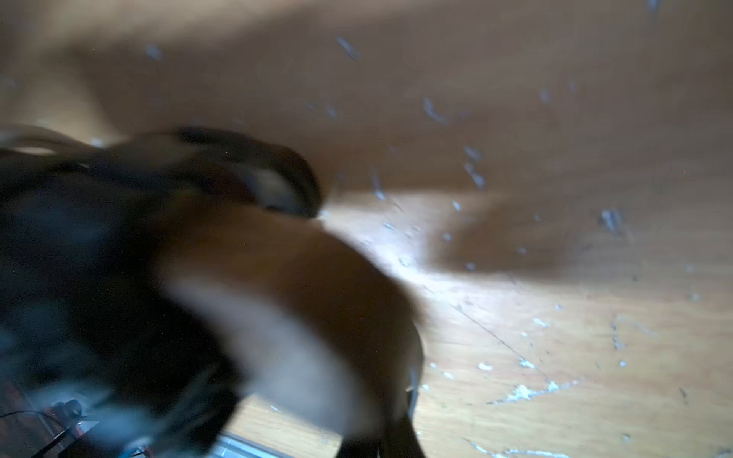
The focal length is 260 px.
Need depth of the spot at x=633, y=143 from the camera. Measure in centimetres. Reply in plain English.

Seen from the camera, the spot at x=633, y=143 lies at a depth of 8 centimetres.

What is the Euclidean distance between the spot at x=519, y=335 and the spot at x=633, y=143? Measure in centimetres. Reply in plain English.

Going straight from the spot at x=519, y=335 to the spot at x=633, y=143 covers 8 centimetres.

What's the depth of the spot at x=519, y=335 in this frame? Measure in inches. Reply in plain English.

The camera is separated from the spot at x=519, y=335 by 5 inches.

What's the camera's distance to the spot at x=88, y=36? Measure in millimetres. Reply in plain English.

In camera coordinates, the spot at x=88, y=36 has a depth of 157 millimetres.

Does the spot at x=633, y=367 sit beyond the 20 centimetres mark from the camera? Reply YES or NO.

NO

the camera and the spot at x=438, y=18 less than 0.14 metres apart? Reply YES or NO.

YES

